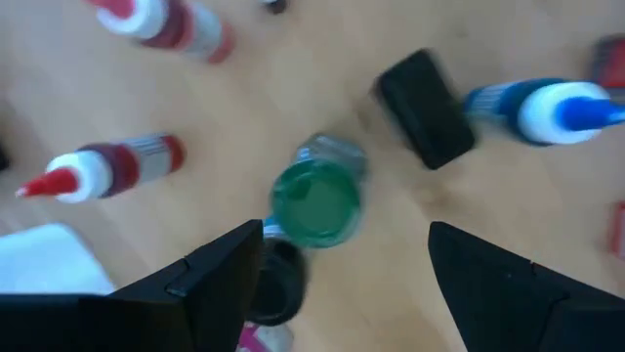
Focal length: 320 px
If the robot turned its wrist camera as little as possible so that the blue-capped bottle near x=547, y=109 ended up dead centre, would it turn left or right?
A) left B) right
B
A graduated filter darkens the photo progressively toward its bottom edge. Which of the blue-capped bottle near x=547, y=109 or the green-lidded jar near x=317, y=199 gets darkened more?
A) the green-lidded jar B) the blue-capped bottle
A
After rotating the photo 90 degrees clockwise, is the blue-capped bottle near x=547, y=109 higher or lower than the green-lidded jar near x=317, y=199?
A) lower B) higher
A
Sliding the black box near x=425, y=109 straight sideways out of the frame, which way is the longer trip, left or right?
A) right B) left
B
